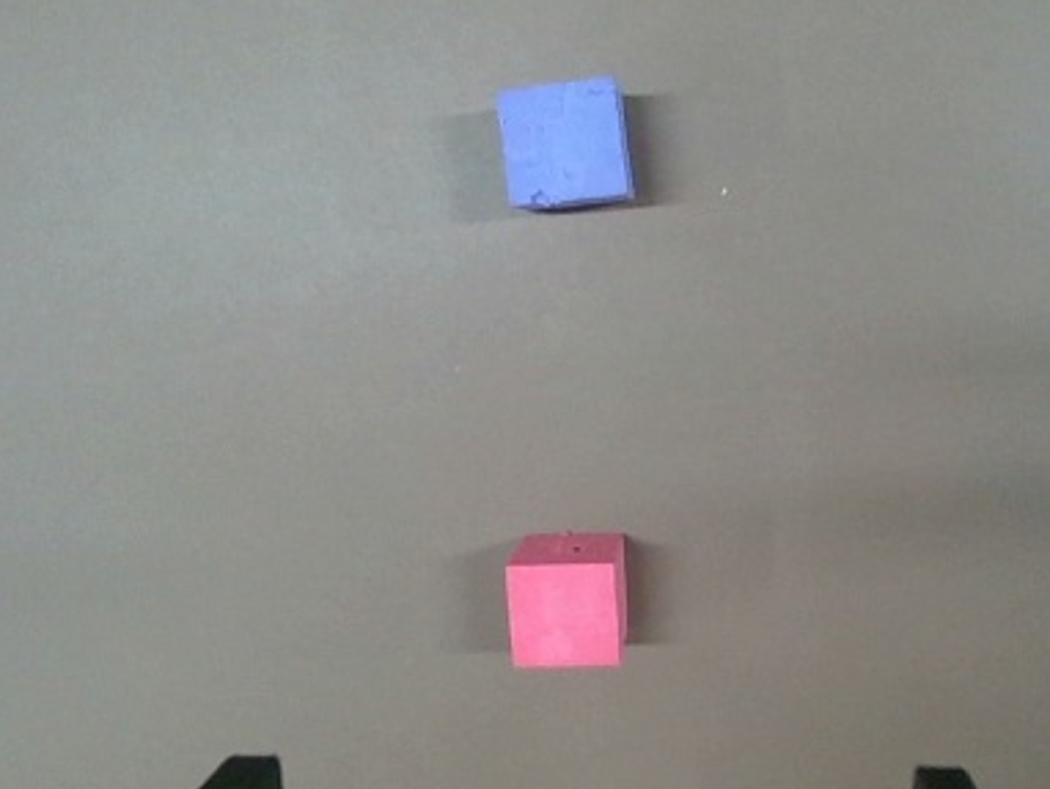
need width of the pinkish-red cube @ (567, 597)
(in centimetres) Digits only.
6.6
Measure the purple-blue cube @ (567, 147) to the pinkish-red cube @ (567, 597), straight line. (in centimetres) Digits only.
23.9
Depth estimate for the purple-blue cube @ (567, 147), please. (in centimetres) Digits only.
54.0
